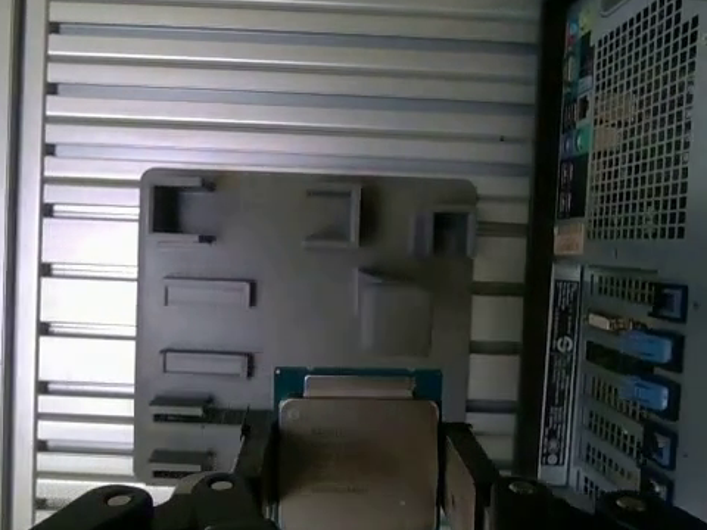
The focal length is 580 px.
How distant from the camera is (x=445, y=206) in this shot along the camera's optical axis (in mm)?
347

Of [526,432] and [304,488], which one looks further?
[526,432]

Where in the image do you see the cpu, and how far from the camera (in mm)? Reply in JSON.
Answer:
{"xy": [358, 458], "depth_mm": 156}

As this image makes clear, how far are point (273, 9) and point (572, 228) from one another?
233 mm

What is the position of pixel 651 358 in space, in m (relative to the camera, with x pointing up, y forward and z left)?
(-0.040, 0.257, -0.127)

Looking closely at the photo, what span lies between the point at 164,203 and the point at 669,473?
11.69 inches

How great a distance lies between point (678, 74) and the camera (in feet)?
0.842

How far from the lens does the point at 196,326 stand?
0.372 m

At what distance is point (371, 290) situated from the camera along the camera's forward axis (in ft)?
0.802

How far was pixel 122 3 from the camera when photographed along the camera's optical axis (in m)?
0.369

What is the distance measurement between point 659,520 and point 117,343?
1.135 ft

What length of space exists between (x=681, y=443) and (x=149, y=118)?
1.118 feet

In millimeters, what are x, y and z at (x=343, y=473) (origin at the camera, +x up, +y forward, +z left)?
(-56, 156, 3)

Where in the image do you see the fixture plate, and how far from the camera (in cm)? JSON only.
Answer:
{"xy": [311, 245], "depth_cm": 37.0}

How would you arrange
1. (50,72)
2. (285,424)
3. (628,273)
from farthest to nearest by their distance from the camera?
(50,72) → (628,273) → (285,424)

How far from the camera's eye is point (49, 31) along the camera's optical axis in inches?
14.44

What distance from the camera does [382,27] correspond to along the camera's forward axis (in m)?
0.381

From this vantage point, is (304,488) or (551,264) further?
(551,264)

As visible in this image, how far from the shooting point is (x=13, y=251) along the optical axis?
1.227ft
